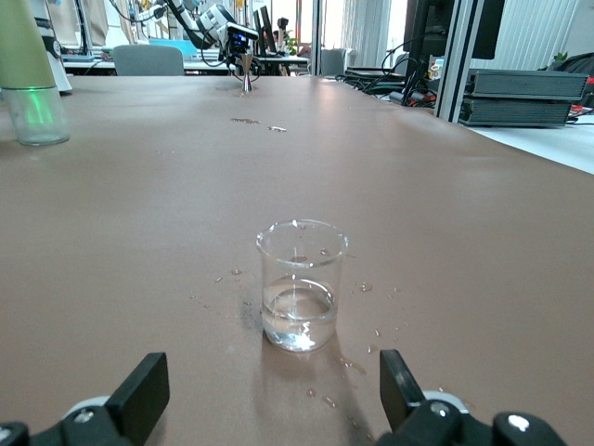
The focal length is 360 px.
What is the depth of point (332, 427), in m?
0.169
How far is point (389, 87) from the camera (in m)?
1.346
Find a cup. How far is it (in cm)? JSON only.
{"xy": [302, 251], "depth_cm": 23.3}
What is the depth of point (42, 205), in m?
0.367
